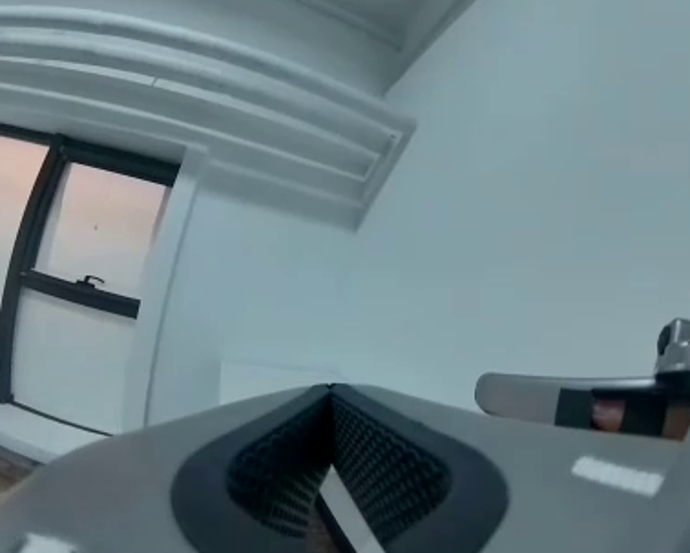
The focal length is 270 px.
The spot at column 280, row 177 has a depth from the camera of 1.5 m.
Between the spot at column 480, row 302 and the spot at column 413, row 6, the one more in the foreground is the spot at column 480, row 302.
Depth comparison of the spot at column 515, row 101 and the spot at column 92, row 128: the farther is the spot at column 92, row 128.
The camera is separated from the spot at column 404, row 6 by 1.6 m.
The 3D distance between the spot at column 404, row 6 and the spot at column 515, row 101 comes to 1.7 m.
